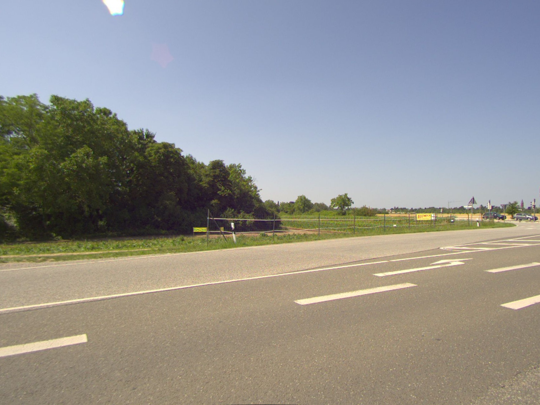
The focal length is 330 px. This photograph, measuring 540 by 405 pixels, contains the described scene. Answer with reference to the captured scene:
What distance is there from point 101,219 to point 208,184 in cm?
1559

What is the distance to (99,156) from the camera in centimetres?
3238

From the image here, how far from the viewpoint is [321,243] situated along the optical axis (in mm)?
14639

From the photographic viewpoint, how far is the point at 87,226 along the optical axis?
128ft

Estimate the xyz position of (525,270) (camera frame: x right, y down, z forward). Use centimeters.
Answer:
(621, 158, 814)

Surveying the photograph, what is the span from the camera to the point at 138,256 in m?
10.4

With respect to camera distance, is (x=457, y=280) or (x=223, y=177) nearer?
(x=457, y=280)

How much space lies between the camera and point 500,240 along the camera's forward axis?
1528 cm

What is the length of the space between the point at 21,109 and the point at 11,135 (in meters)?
4.06

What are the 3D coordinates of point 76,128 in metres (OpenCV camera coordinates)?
(-20.93, -7.67, 35.79)

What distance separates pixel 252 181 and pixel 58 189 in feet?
93.4

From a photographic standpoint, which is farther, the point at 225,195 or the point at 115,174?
the point at 225,195

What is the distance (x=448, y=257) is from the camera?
993 centimetres

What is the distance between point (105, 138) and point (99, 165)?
5.02 m

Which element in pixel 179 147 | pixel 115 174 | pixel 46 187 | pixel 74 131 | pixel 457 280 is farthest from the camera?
pixel 179 147

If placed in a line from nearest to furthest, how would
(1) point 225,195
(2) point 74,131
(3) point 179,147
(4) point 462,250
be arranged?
(4) point 462,250
(2) point 74,131
(3) point 179,147
(1) point 225,195

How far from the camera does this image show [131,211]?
139ft

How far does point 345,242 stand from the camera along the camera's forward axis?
14793mm

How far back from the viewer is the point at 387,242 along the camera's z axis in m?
14.8

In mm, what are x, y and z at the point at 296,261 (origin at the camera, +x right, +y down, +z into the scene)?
(693, 1505, 8840)

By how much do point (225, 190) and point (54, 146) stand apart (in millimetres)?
22061

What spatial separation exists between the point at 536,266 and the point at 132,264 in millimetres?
10566

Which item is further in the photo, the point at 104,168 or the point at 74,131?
the point at 74,131
